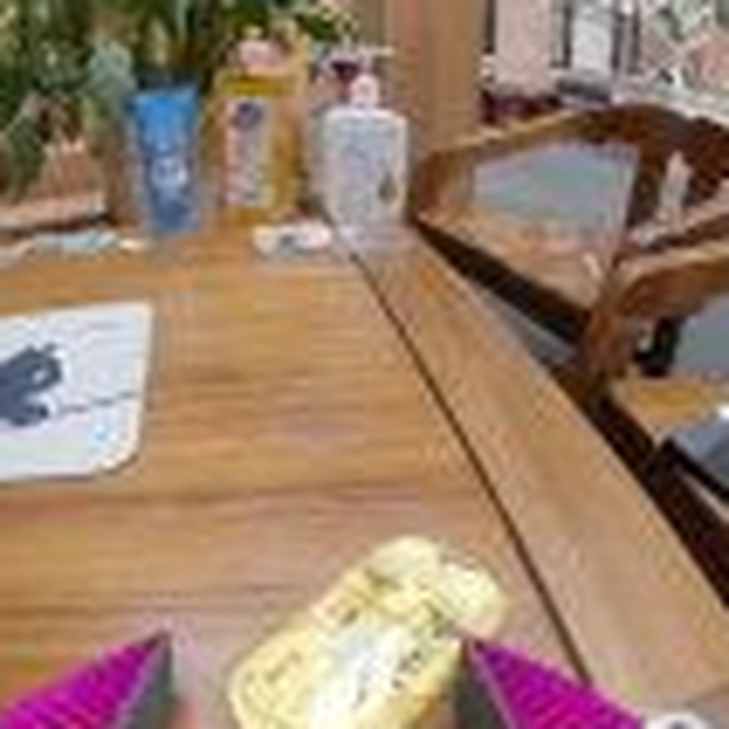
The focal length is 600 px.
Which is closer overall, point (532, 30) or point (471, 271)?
point (471, 271)

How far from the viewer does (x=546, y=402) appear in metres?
0.35

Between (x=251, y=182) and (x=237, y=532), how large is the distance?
437 mm

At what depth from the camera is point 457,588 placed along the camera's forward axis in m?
0.21

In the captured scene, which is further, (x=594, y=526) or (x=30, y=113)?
(x=30, y=113)

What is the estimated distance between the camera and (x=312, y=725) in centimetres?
16.3

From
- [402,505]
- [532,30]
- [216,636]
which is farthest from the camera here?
[532,30]

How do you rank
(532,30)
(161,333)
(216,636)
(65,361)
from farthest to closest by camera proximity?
(532,30) > (161,333) > (65,361) > (216,636)

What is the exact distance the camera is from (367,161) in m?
0.61

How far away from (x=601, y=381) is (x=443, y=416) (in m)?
0.47

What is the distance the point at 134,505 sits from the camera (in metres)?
0.26

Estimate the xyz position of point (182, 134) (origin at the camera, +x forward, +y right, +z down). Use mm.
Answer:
(570, -181, -242)

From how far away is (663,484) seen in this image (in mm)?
592

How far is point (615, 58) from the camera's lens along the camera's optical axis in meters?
6.82

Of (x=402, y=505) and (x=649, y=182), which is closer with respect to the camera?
(x=402, y=505)

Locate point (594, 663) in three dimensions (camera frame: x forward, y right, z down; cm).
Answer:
(19.2, 8.8, 10.8)

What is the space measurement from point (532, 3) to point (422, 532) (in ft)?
24.98

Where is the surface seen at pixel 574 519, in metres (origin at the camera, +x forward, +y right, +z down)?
(0.264, 0.100, 0.070)

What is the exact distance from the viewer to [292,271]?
0.52 metres

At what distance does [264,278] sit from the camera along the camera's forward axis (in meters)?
0.50

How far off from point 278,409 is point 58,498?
0.425 feet

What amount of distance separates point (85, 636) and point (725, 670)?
252 millimetres

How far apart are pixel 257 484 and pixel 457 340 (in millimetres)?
195
